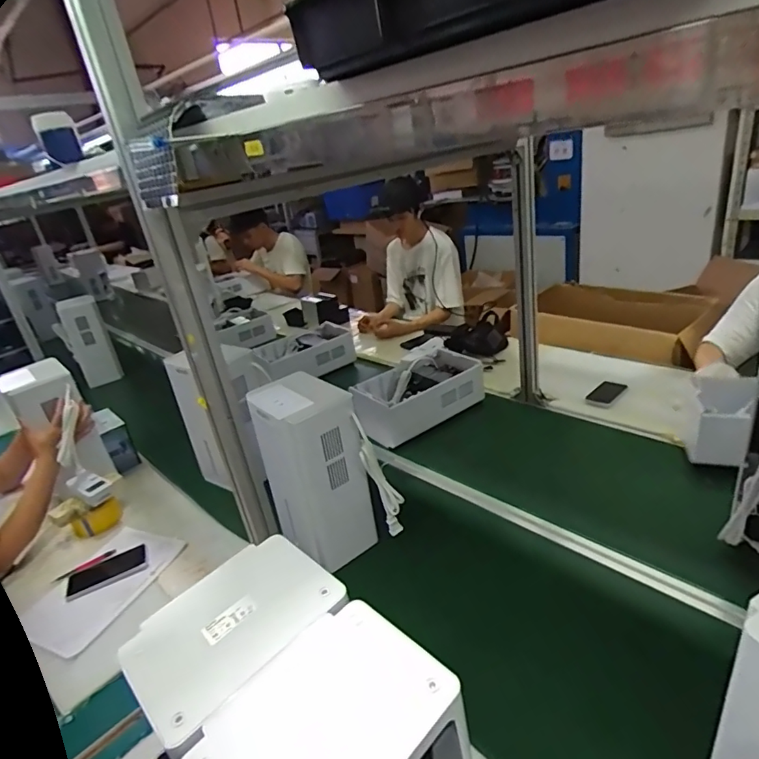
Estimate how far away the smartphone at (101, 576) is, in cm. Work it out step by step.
Edges: (66, 590), (147, 555)
True size parallel to the image plane ≈ 19.1 cm
Size in pixels = √((147 − 66)² + (590 − 555)²) = 88 px
Focal length ≈ 500 px
Depth = focal length × true size ÷ size in pixels = 500 × 19.1 ÷ 88 = 108.5 cm
